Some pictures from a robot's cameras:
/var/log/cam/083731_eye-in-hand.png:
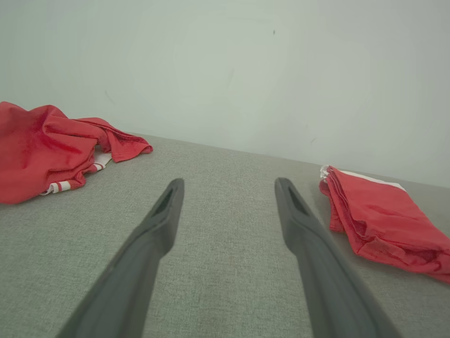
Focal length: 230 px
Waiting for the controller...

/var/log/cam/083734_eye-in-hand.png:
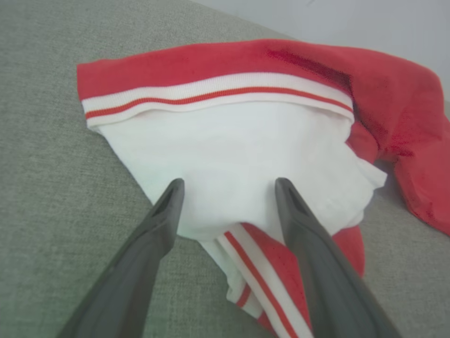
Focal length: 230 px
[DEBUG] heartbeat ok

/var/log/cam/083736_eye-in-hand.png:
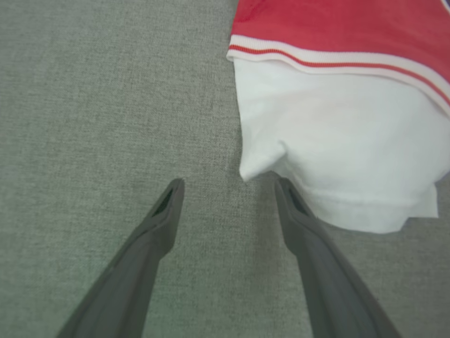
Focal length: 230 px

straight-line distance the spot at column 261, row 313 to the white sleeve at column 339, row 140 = 88mm
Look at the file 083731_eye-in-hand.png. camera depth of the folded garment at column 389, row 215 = 267mm
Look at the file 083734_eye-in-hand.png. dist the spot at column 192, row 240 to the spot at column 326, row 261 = 70mm
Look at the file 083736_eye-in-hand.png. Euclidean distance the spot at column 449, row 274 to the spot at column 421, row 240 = 25mm
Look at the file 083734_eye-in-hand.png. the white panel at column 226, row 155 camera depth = 121mm
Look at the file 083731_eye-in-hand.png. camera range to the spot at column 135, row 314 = 60mm
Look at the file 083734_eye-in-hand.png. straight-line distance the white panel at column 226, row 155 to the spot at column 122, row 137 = 57mm
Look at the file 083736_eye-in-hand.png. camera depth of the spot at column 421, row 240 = 120mm
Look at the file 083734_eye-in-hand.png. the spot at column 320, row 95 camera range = 135mm
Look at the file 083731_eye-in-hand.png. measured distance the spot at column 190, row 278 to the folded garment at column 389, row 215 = 244mm
